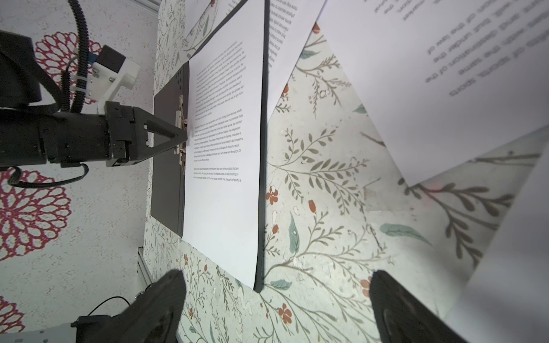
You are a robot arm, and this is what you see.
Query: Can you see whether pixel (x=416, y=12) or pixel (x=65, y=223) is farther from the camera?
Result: pixel (x=65, y=223)
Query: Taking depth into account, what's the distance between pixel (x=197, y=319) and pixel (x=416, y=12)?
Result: about 40.9 centimetres
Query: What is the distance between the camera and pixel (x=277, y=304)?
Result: about 18.5 centimetres
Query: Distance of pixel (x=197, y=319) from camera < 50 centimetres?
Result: yes
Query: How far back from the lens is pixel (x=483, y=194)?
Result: about 8.8 centimetres
